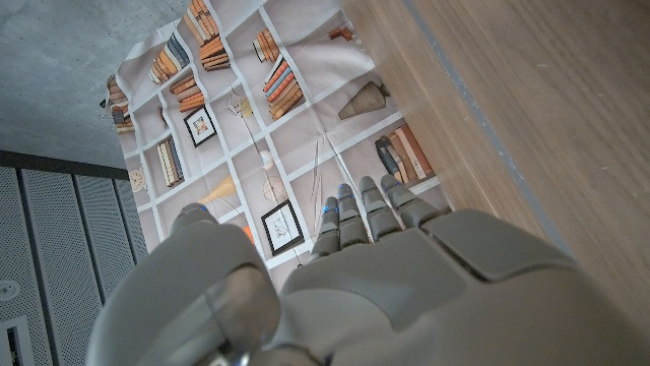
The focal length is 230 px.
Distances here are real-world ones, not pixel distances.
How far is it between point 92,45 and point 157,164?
527 mm

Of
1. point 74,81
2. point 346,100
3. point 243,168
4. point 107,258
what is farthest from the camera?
point 107,258

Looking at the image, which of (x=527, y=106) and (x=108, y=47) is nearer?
(x=527, y=106)

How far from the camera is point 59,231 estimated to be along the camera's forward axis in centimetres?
109.7

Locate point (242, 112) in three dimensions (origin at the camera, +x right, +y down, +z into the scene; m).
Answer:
(-0.238, -0.214, 0.690)

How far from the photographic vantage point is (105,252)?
48.30 inches

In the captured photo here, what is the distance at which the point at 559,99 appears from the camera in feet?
0.57

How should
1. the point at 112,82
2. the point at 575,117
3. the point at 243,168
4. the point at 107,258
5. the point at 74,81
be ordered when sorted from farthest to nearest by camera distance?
the point at 107,258
the point at 74,81
the point at 112,82
the point at 243,168
the point at 575,117

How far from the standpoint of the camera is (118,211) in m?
1.39

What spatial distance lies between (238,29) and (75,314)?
1.33 meters

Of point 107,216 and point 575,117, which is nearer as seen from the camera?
point 575,117

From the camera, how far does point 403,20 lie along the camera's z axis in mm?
343

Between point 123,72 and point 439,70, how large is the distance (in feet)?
3.47

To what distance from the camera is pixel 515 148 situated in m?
0.24

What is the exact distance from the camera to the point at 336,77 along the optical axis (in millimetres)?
614

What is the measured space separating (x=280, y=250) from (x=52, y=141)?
54.36 inches

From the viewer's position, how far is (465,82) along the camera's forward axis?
27.1 centimetres

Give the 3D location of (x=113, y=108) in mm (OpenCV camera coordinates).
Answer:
(-790, -282, 863)

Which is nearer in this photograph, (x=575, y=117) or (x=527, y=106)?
(x=575, y=117)

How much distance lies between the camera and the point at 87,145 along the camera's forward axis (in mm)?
1239

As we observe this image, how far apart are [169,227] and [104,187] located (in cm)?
106.7

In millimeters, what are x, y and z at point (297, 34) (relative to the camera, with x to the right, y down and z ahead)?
(-68, -417, 664)

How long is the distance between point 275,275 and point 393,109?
0.50 metres
